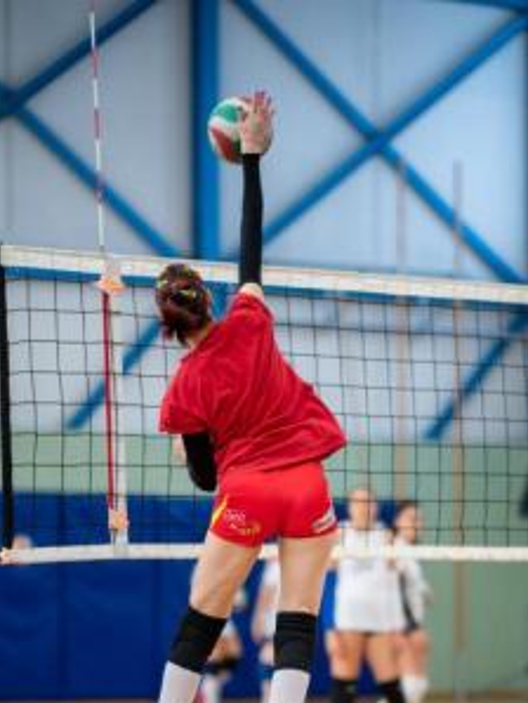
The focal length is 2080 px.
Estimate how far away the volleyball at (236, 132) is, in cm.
657.4
